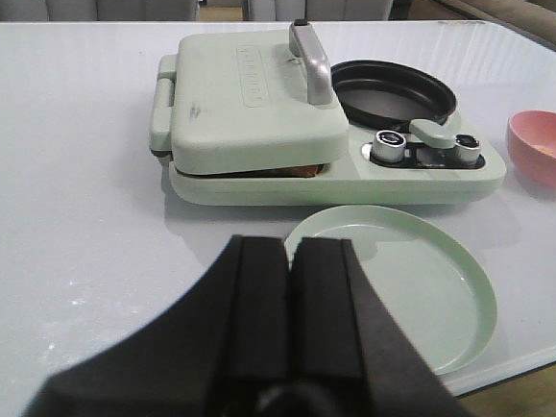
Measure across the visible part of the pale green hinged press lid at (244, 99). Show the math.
True size: about 15.5 cm
Edges: (172, 107), (333, 91)
Size in pixels = sqrt((333 - 172)^2 + (107 - 91)^2) = 162 px
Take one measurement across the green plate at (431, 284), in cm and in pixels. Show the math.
True size: about 17.5 cm
Edges: (322, 211), (489, 340)
Size in pixels = sqrt((489 - 322)^2 + (340 - 211)^2) = 211 px
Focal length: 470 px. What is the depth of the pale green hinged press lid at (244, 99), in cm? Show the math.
Depth = focal length * true size / size in pixels = 470 * 15.5 / 162 = 45.0 cm
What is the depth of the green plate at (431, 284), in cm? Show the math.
Depth = focal length * true size / size in pixels = 470 * 17.5 / 211 = 39.0 cm
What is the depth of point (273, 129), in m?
0.416
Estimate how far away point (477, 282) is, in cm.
41.3
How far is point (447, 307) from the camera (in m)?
0.398
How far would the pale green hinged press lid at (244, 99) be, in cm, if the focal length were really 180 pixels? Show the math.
Depth = focal length * true size / size in pixels = 180 * 15.5 / 162 = 17.2 cm
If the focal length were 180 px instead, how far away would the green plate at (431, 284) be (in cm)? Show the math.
Depth = focal length * true size / size in pixels = 180 * 17.5 / 211 = 14.9 cm
